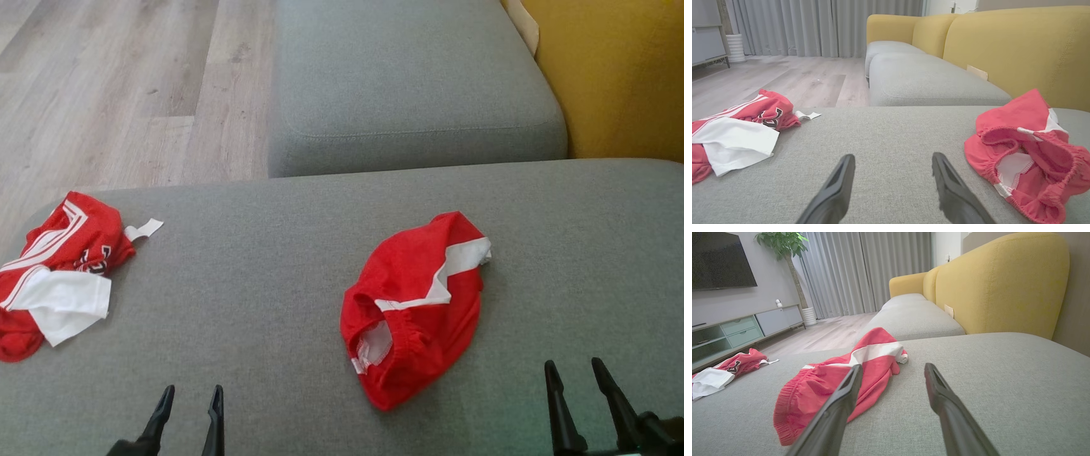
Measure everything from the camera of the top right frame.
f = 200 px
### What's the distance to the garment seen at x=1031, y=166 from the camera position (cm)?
25.2 centimeters, roughly.

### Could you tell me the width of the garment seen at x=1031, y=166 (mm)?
About 116 millimeters.

